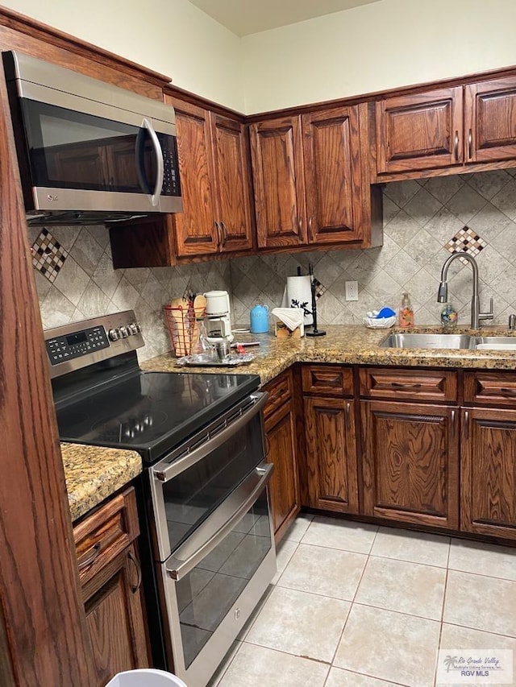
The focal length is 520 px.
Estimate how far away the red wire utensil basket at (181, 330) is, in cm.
247.3
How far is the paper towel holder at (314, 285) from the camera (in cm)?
277.5
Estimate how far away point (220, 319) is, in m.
2.578
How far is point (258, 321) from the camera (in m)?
2.922
